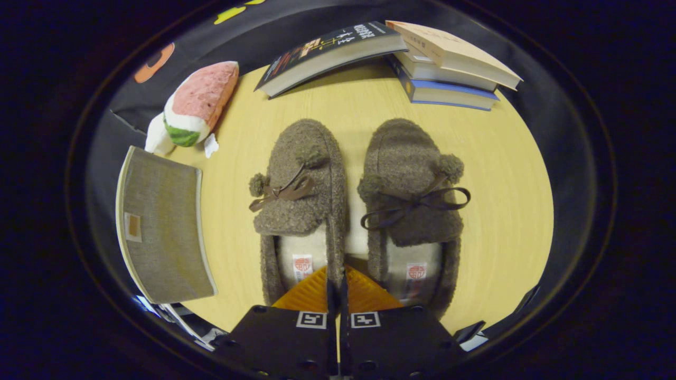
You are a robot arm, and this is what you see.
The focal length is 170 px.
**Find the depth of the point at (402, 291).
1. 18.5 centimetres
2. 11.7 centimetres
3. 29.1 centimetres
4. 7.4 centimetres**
2.

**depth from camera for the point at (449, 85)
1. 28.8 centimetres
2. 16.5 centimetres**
2.

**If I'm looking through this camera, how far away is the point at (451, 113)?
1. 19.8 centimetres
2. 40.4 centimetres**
1.

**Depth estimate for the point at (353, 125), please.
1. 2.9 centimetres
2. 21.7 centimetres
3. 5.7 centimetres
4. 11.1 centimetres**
2.

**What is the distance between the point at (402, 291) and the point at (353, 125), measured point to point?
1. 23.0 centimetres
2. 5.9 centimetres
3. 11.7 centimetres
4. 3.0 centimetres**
1.

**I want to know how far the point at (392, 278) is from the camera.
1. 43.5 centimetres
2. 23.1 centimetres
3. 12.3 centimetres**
3.

